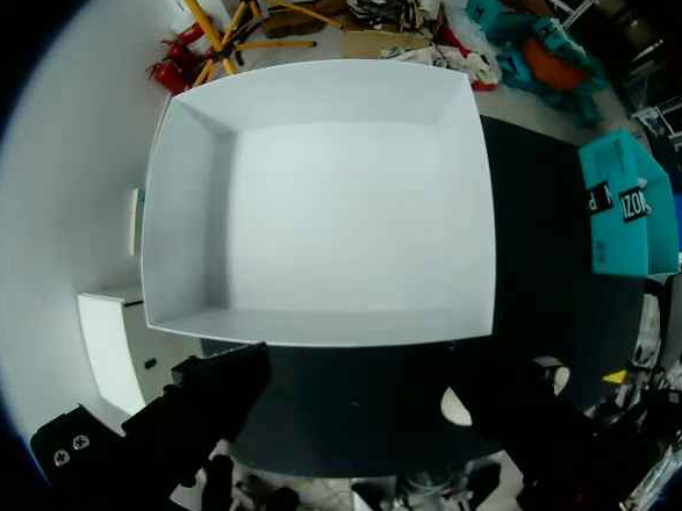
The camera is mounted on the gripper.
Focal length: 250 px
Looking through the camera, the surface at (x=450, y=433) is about 0.329 meters away.
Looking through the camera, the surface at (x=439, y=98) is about 0.257 meters away.
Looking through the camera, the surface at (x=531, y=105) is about 1.058 meters away.
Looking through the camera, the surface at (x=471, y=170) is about 0.230 meters away.
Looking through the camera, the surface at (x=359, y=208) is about 0.341 meters away.
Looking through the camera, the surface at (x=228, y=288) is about 0.351 meters away.
